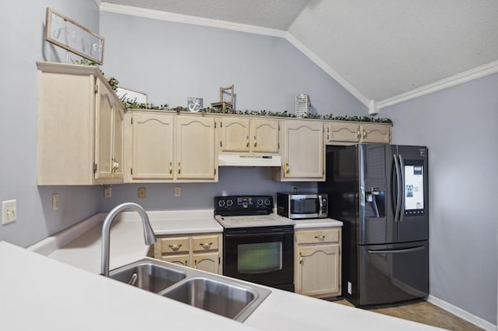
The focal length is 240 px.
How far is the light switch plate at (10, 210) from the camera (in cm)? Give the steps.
Opposite edges: (9, 200), (9, 223)
True size ≈ 11.5 cm
Size in the image = 223 − 200 = 23 px
Distance = focal length × true size ÷ size in the image = 240 × 11.5 ÷ 23 = 120.0 cm
